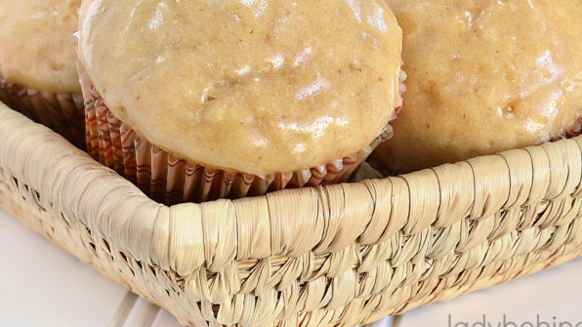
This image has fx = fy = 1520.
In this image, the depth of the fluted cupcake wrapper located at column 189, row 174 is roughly 32.4 cm.
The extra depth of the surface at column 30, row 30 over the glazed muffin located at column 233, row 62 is 5.8 cm.
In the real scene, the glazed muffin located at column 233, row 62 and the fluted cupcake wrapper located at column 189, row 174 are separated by 2.6 cm, point to point.
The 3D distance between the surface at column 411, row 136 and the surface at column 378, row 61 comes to 2.9 cm.
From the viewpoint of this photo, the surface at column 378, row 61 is 33.4 cm away.
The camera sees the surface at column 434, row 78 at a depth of 35.4 cm.
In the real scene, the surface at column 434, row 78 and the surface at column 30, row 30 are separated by 10.3 cm, point to point.
